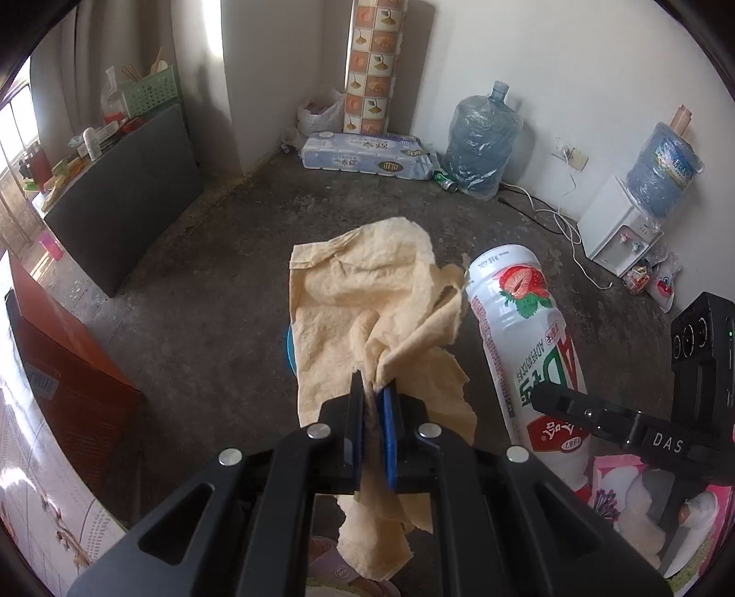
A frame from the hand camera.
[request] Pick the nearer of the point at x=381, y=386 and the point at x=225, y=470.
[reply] the point at x=225, y=470
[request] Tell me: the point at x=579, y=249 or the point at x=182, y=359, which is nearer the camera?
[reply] the point at x=182, y=359
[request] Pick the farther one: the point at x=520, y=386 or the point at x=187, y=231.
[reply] the point at x=187, y=231
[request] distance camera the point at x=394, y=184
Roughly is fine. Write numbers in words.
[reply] one hundred centimetres
